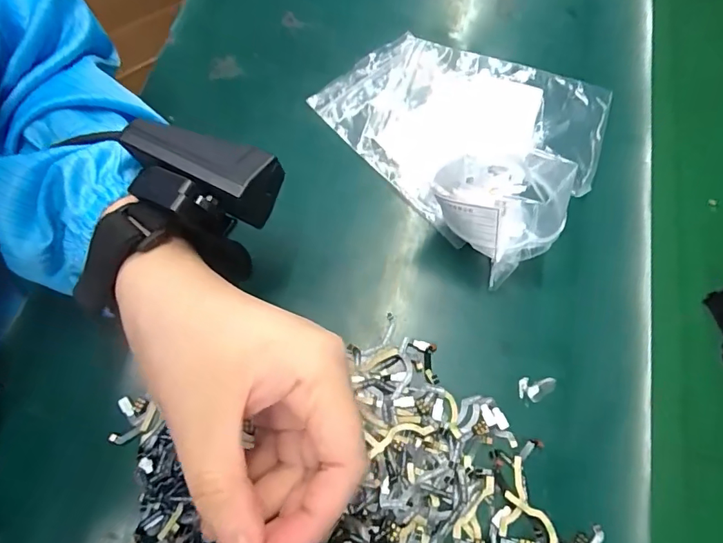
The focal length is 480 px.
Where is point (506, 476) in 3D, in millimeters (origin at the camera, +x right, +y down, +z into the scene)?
(73, 104, 241)

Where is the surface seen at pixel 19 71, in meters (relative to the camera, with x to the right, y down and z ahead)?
(-0.188, -0.110, 0.261)

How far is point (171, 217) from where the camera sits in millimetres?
201

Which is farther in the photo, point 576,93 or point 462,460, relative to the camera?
point 576,93

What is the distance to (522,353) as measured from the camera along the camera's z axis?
271 mm

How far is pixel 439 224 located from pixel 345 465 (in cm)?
17.6

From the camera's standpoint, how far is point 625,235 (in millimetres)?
295

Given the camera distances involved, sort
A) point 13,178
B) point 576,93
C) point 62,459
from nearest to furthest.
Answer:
point 13,178, point 62,459, point 576,93

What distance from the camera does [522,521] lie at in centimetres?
23.3

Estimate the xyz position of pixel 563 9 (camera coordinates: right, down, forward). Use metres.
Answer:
(0.156, -0.201, 0.367)

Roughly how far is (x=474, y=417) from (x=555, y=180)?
129 millimetres

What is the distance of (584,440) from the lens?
0.810ft

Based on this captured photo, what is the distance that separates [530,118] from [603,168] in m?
0.06

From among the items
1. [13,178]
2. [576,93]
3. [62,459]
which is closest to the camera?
[13,178]

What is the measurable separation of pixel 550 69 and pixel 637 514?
0.29 meters

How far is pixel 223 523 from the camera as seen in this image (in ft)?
0.52

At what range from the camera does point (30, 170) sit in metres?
0.23

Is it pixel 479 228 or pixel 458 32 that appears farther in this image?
pixel 458 32

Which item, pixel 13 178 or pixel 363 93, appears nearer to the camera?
pixel 13 178

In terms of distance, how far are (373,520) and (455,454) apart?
0.05m

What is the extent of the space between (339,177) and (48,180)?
161mm

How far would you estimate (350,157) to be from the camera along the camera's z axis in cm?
32.1

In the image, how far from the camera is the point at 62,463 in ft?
0.92
